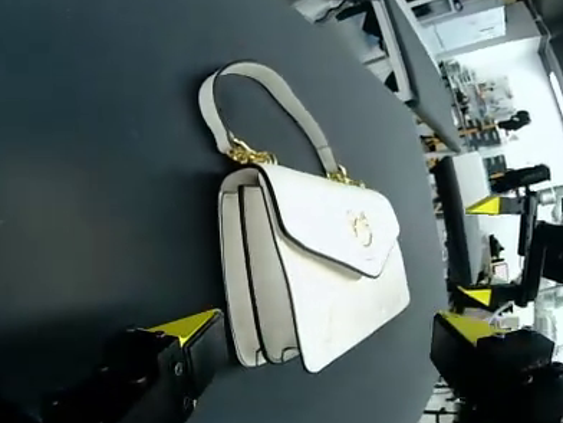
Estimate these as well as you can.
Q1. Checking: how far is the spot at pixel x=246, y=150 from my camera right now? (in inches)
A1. about 9.0 inches

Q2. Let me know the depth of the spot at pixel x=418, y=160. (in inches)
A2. about 28.5 inches

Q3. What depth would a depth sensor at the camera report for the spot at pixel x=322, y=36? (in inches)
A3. about 16.2 inches

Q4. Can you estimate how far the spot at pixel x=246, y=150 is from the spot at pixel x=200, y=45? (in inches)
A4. about 4.0 inches

